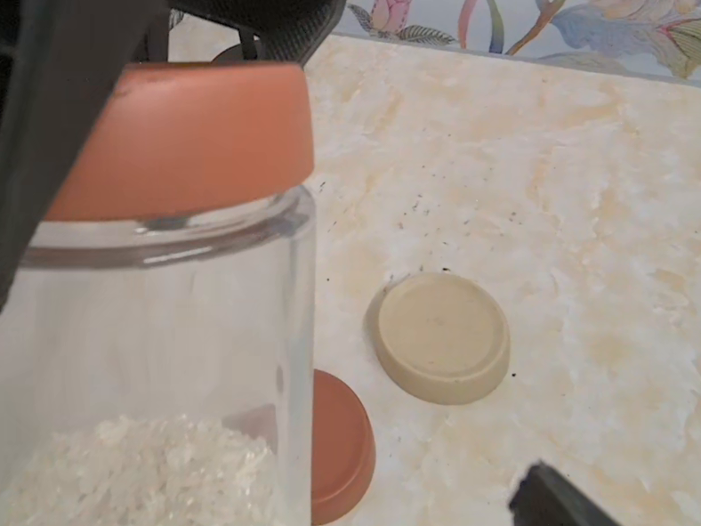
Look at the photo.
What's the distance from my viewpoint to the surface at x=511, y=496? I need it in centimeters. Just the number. 37.7
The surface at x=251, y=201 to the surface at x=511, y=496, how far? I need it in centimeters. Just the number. 31.9
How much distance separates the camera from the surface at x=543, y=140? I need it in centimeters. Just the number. 55.6
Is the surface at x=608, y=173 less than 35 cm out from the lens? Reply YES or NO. NO.
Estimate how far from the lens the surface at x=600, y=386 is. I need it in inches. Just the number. 16.4
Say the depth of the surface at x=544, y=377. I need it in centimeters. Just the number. 42.0
